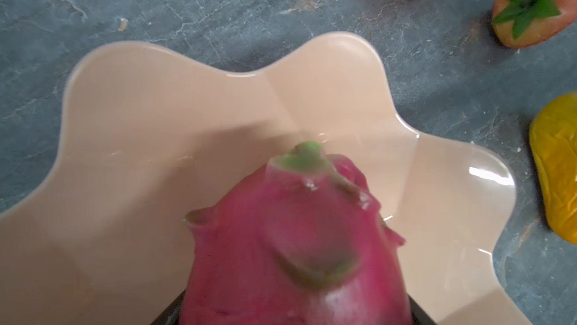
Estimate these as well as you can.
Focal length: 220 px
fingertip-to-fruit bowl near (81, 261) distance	9.0 cm
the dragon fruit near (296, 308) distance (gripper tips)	4.2 cm
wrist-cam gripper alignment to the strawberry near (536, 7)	right by 20.0 cm / up by 11.9 cm
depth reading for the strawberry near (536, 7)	17.8 cm
